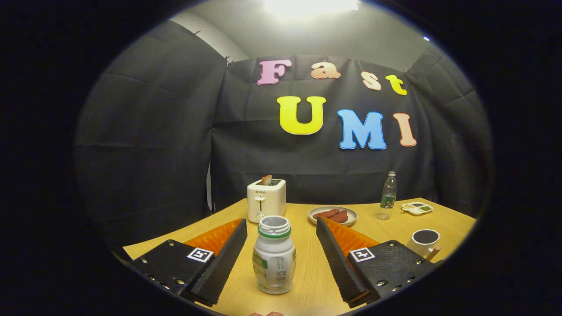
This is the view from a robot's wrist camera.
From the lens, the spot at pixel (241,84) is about 861 millimeters away.
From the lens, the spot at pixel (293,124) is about 818 millimeters away.
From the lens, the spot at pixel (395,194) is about 411 millimeters away.
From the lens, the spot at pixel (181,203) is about 601 millimeters away.
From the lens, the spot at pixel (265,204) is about 430 millimeters away.
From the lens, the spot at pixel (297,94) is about 833 millimeters away.
